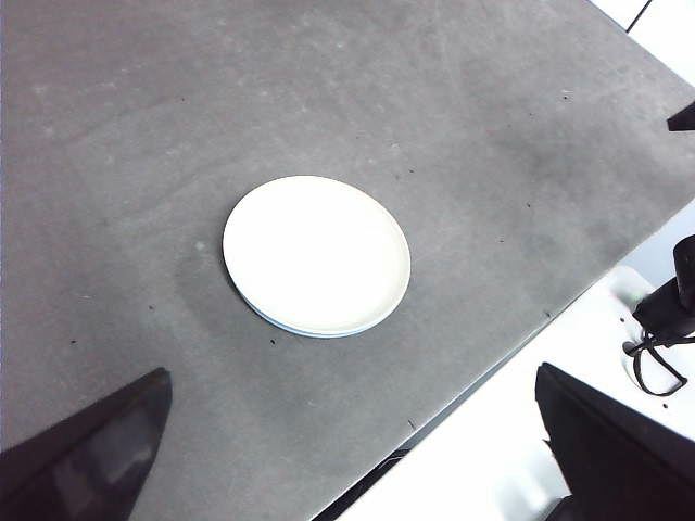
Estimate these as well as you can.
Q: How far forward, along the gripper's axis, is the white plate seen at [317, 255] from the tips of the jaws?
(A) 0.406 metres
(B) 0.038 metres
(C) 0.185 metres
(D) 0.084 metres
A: A
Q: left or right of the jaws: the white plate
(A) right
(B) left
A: B
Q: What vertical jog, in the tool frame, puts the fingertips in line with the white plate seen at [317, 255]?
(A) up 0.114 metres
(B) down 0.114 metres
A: B
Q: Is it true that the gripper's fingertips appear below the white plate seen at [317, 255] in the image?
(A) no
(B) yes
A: B
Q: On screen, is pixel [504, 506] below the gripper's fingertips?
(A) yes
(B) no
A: A
